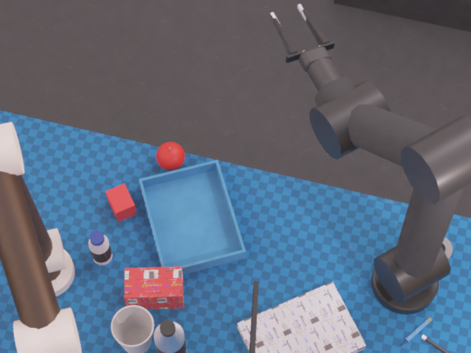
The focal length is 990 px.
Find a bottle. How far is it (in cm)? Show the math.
Pixel: (100, 248)
Edge pixels: (90, 250), (109, 244)
Apparent size = sqrt((109 - 90)**2 + (250 - 244)**2) = 20 px
Physical size ~ 3.9 cm
Depth = focal length * physical size / apparent size = 990 * 3.9 / 20 = 193.1 cm
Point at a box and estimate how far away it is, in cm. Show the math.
Pixel: (154, 287)
Edge pixels: (124, 289), (182, 287)
Apparent size = sqrt((182 - 124)**2 + (289 - 287)**2) = 58 px
Physical size ~ 11.9 cm
Depth = focal length * physical size / apparent size = 990 * 11.9 / 58 = 203.1 cm
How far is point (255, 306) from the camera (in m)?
1.572
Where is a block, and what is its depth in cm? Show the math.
Pixel: (121, 202)
Edge pixels: (114, 187), (127, 217)
Apparent size = sqrt((127 - 114)**2 + (217 - 187)**2) = 33 px
Physical size ~ 7.1 cm
Depth = focal length * physical size / apparent size = 990 * 7.1 / 33 = 213.0 cm
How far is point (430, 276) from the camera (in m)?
1.986
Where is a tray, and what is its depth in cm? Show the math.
Pixel: (192, 218)
Edge pixels: (179, 169), (205, 268)
Apparent size = sqrt((205 - 179)**2 + (268 - 169)**2) = 102 px
Physical size ~ 23.4 cm
Depth = focal length * physical size / apparent size = 990 * 23.4 / 102 = 227.1 cm
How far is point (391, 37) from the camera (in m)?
3.361
